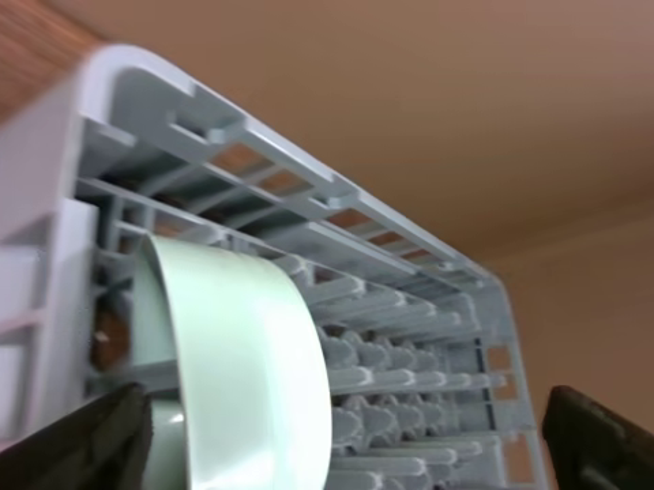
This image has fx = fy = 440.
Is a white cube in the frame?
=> no
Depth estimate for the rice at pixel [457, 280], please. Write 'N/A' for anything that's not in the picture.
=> N/A
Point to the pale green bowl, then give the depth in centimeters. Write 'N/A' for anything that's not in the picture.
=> [243, 368], 12.1 centimeters
